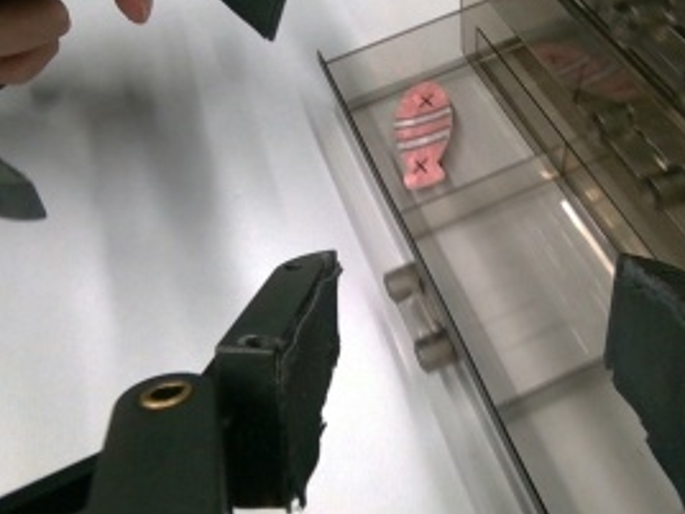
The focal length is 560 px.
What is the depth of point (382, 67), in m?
0.230
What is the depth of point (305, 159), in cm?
22.9
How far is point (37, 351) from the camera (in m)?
0.194
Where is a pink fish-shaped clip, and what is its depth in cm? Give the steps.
Position in the image: (425, 111)
Endpoints: (394, 135), (451, 135)
Size in pixels = 451 - 394 = 57 px
Actual size ≈ 2.3 cm
Distance = focal length * actual size / size in pixels = 560 * 2.3 / 57 = 22.6 cm
